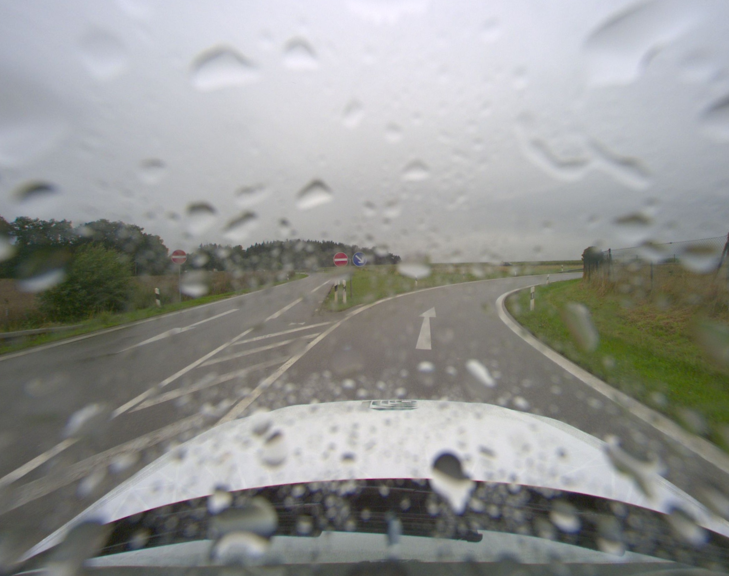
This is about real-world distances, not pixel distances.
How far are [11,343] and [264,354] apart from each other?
590 cm

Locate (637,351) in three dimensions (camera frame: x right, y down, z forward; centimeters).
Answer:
(532, 122, 645)

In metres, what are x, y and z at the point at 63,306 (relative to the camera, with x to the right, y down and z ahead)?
(-11.47, 0.68, 13.86)

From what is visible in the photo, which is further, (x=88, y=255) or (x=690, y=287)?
(x=88, y=255)

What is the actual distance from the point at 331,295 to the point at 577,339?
1216 cm

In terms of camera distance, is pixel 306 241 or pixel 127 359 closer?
pixel 127 359

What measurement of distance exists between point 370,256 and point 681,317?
12.5 metres

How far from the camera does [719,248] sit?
7.66 m

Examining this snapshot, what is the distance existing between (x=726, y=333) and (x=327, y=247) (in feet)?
47.7

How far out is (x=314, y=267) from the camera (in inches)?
689

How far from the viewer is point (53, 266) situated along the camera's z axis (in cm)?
1336

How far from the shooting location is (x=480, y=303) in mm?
15126

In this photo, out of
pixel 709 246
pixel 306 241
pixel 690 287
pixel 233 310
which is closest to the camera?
pixel 709 246

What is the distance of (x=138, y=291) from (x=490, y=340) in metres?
16.1

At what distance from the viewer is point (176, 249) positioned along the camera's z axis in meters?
18.2

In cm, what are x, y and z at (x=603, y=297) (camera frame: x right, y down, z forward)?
(947, 37, 1305)

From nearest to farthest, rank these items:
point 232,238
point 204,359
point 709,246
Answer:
point 204,359 → point 709,246 → point 232,238

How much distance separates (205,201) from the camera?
59.5ft

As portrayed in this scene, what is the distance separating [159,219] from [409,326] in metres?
15.0

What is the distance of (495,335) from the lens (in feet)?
26.1

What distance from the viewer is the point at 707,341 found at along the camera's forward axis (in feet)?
21.1

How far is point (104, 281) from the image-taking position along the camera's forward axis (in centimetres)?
1485

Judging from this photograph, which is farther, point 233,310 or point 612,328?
point 233,310
